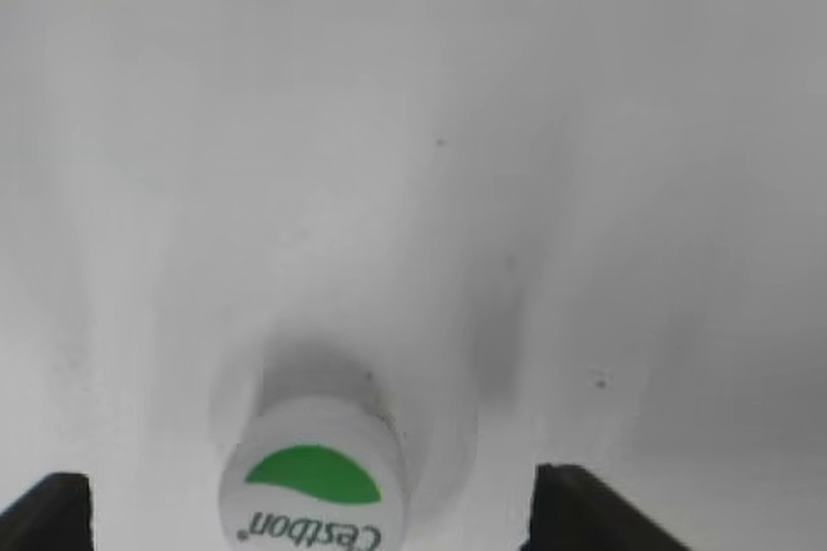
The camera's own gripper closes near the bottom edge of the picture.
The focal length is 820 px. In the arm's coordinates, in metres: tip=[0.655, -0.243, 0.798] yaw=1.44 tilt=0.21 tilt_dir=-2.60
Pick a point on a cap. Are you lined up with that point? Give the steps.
Cap: at (316, 496)
Going straight down, the gripper lands at: (318, 510)
Gap right in the picture ≈ 0.000 m
Gap up in the picture ≈ 0.002 m
Picture right, in the arm's axes = (cos(yaw), sin(yaw)) = (cos(1.44), sin(1.44)) = (0.130, 0.991)
Picture up, in the arm's axes = (-sin(yaw), cos(yaw)) = (-0.991, 0.130)
Move = gap right × picture right + gap up × picture up = 0.000 × (0.130, 0.991) + 0.002 × (-0.991, 0.130) = (-0.002, 0.000) m
New position = tip + move = (0.655, -0.243) + (-0.002, 0.000) = (0.653, -0.243) m
Length of the move = √((-0.002)² + 0.000²) = 0.002 m
Lined up (within 0.02 m)? 0.002 < 0.02, so yes
